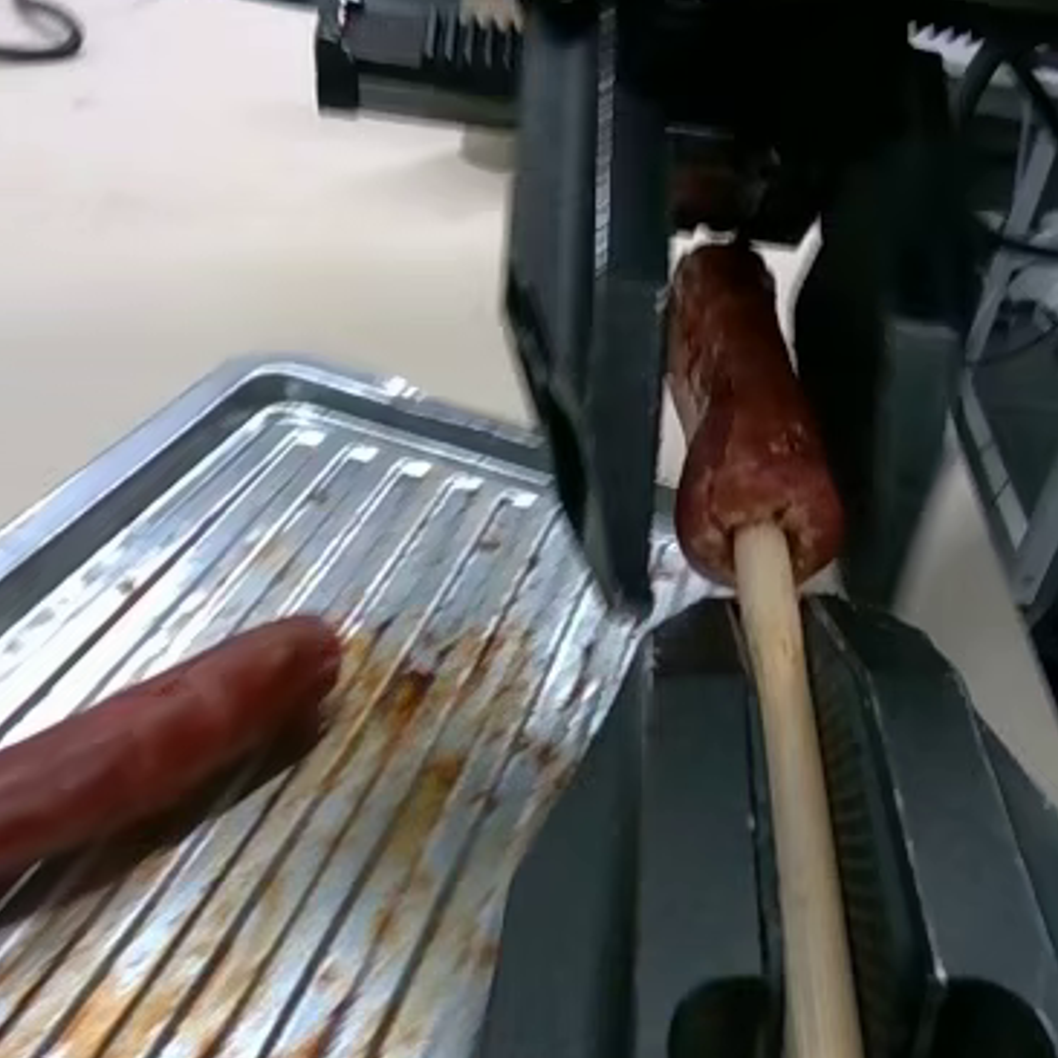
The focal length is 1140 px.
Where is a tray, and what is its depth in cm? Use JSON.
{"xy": [198, 1036], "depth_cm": 14.1}
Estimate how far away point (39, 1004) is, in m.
0.141
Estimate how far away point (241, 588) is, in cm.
21.1
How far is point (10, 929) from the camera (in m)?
0.148
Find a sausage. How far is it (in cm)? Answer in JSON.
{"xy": [119, 761], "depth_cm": 15.5}
